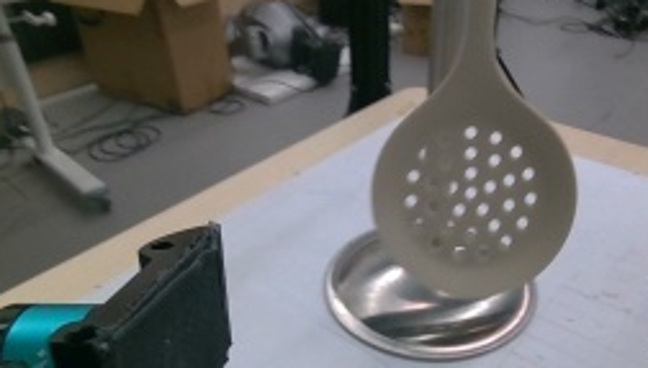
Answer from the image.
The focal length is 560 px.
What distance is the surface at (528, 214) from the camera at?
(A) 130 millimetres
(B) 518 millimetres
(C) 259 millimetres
C
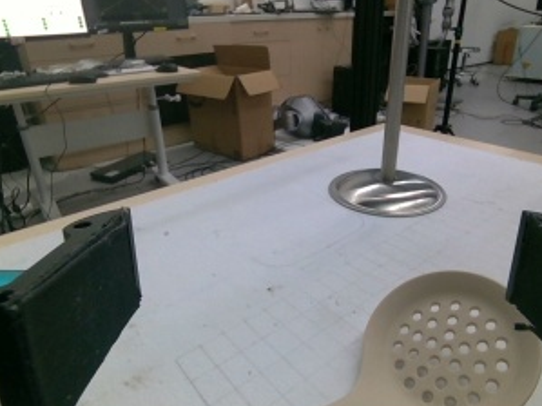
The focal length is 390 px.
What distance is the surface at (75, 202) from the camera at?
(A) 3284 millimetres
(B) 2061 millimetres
B
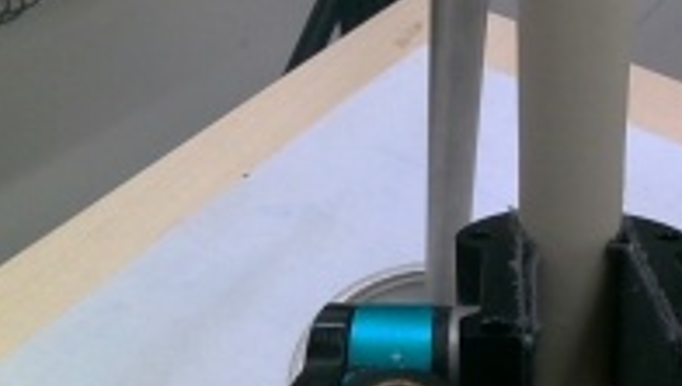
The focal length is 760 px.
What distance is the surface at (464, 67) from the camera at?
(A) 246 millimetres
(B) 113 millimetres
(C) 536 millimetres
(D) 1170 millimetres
A
